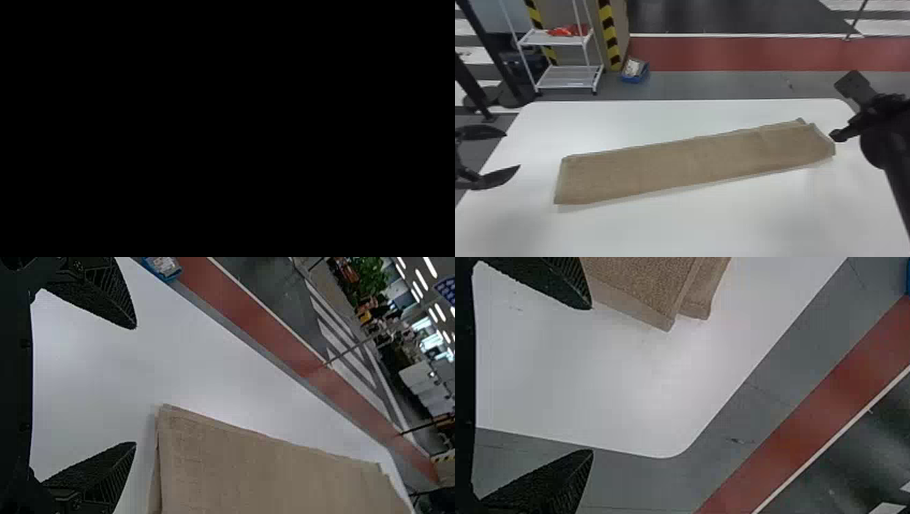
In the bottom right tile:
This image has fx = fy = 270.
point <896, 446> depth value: 3.34 meters.
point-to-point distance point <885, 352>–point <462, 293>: 2.44 meters.
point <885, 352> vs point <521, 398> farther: Point <885, 352>.
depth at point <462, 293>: 0.10 meters.
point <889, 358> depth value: 1.98 meters.
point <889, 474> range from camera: 4.00 meters.
